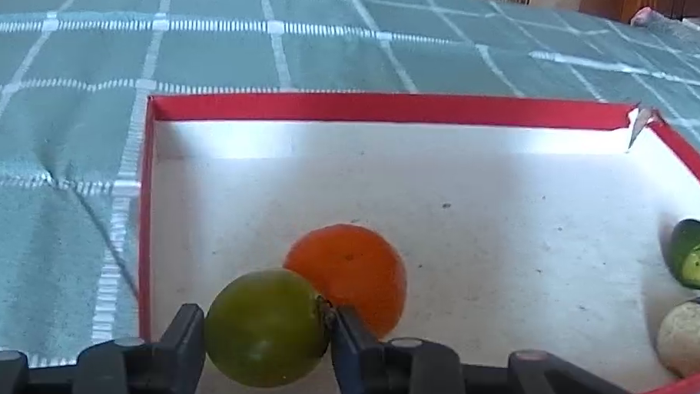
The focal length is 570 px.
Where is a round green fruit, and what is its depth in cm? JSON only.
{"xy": [267, 335], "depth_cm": 14.2}
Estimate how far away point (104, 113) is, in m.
0.314
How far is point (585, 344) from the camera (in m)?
0.202
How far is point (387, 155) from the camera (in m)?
0.297
